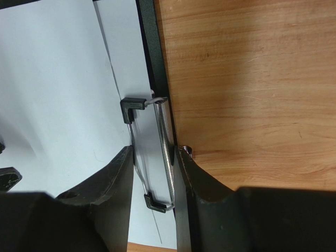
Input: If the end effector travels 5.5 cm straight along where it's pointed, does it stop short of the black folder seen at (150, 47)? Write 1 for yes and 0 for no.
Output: 0
